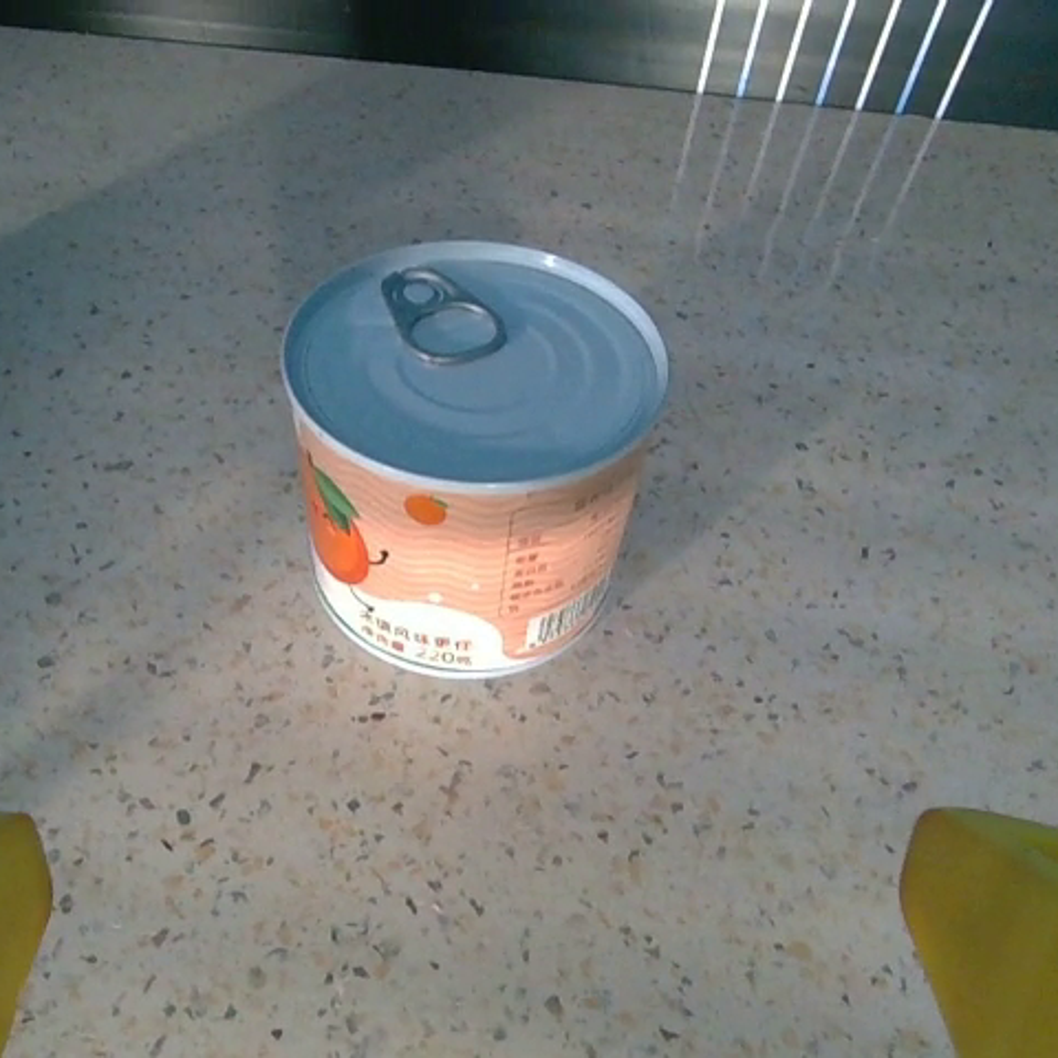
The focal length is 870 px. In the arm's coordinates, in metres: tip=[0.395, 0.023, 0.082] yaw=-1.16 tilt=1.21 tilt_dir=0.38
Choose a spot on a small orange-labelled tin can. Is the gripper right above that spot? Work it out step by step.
Small orange-labelled tin can: at (477, 457)
Going straight down, the gripper lands at: (447, 1028)
Error right in the picture ≈ 0.001 m
Error up in the picture ≈ 0.074 m
Picture right, in the arm's axes = (cos(yaw), sin(yaw)) = (cos(-1.16), sin(-1.16)) = (0.399, -0.917)
Picture up, in the arm's axes = (-sin(yaw), cos(yaw)) = (0.917, 0.399)
Move = error right · picture right + error up · picture up = 0.001 · (0.399, -0.917) + 0.074 · (0.917, 0.399) = (0.068, 0.029) m
Target = tip + move = (0.395, 0.023) + (0.068, 0.029) = (0.463, 0.052) m
Distance to move = √(0.068² + 0.029²) = 0.074 m
Lined up (within 0.02 m)? 0.074 ≥ 0.02, so no
